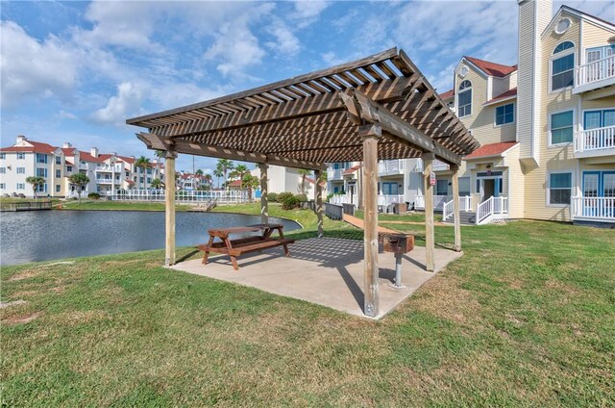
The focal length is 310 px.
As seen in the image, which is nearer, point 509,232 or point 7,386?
point 7,386

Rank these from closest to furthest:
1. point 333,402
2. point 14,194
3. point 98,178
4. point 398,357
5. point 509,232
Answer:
point 333,402, point 398,357, point 509,232, point 14,194, point 98,178

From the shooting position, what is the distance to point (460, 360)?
288 cm

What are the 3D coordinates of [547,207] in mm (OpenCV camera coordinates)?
(11929, 167, 15250)

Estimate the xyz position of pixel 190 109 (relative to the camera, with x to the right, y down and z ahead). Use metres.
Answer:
(-1.94, -1.57, 5.10)

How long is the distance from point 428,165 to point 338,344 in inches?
167

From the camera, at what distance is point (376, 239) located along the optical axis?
151 inches

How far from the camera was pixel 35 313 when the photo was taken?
152 inches

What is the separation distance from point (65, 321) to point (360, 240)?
8.23m

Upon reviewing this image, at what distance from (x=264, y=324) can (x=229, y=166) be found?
61.5 meters

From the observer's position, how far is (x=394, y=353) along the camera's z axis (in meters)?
2.97

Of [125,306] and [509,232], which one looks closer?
[125,306]

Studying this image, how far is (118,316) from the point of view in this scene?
3.79 m

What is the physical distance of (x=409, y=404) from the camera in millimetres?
2295

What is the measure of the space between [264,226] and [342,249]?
2.30 meters

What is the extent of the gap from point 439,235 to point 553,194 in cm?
844

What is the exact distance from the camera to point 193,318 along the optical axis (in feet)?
12.2

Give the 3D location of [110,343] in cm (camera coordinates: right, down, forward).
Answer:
(-202, 142, 314)

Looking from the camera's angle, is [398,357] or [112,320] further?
[112,320]

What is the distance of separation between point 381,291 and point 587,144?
580 inches

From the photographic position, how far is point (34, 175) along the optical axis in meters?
54.1

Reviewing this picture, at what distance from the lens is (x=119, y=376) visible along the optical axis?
2.60m

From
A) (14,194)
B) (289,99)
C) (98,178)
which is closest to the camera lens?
(289,99)
